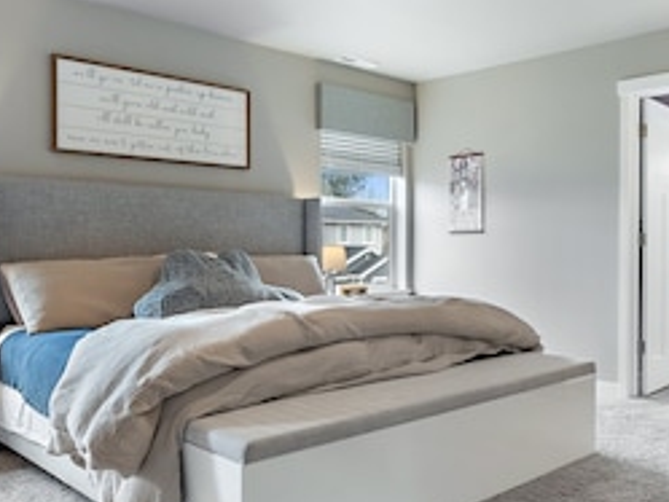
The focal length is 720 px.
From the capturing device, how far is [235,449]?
84.3 inches

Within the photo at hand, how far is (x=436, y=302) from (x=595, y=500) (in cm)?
110

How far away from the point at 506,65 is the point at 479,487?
3.49 m

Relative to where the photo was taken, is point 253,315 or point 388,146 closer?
point 253,315

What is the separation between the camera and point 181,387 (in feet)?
7.88

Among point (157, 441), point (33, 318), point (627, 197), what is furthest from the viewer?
point (627, 197)

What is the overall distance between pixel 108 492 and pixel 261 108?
3127 mm

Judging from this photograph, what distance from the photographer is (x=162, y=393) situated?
2.38 meters

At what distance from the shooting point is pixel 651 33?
4.33 meters

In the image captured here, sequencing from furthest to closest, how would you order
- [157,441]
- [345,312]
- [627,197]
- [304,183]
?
1. [304,183]
2. [627,197]
3. [345,312]
4. [157,441]

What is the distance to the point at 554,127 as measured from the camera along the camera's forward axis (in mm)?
4928

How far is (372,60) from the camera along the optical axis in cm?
537

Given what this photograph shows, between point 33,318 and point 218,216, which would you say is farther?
point 218,216

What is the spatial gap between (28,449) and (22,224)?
47.9 inches

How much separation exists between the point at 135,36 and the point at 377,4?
1503 millimetres

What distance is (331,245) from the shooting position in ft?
18.1

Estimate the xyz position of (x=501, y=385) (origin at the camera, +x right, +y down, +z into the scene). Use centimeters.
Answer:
(69, 54, 281)

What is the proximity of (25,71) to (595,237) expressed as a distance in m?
3.55

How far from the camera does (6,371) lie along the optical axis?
374 centimetres

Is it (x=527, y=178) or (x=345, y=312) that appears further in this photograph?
(x=527, y=178)

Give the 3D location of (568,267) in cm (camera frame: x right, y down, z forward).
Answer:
(168, 11, 488)

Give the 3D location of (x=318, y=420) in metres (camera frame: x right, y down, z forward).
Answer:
(-0.03, 0.53, 2.31)

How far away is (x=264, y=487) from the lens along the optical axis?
215 centimetres
